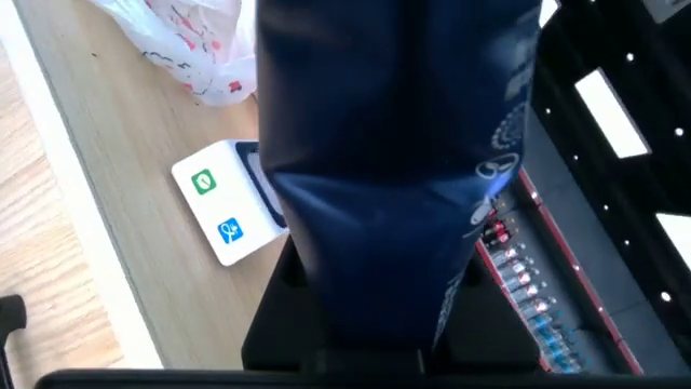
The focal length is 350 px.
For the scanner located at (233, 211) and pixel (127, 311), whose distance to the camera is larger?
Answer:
The scanner located at (233, 211), it's more distant.
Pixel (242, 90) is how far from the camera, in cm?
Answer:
Somewhere near 47.8 centimetres.
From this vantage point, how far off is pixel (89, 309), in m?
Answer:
It's roughly 0.211 metres from the lens.
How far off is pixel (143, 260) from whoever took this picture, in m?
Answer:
Maybe 0.229 metres.
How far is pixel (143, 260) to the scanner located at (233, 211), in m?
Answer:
They're about 0.079 metres apart.
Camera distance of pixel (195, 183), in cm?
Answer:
Estimated at 29.0 centimetres.
